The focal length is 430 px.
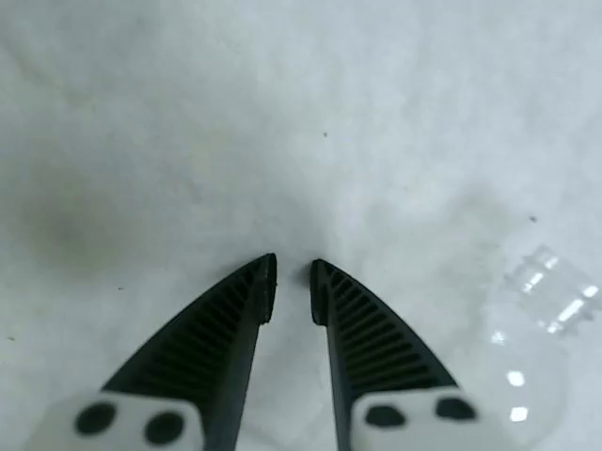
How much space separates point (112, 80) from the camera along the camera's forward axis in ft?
0.368

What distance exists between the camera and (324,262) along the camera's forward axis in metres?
0.127

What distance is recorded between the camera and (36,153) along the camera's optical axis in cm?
11.9

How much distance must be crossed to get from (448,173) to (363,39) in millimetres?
43

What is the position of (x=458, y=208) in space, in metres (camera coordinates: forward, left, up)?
(0.125, -0.047, 0.003)

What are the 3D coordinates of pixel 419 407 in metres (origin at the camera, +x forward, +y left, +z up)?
(0.075, -0.022, -0.033)

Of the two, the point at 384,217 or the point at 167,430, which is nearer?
the point at 167,430

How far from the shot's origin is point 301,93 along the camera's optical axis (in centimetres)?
11.4

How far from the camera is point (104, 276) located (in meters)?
0.133

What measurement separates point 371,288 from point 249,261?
0.127ft

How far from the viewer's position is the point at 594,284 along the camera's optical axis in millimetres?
134

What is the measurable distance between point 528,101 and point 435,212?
0.038 metres

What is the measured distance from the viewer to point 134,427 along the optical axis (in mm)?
69

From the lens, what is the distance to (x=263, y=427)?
6.06 inches

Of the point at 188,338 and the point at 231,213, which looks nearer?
the point at 188,338

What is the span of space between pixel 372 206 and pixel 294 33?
5.1cm

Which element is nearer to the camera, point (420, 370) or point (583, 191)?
point (420, 370)

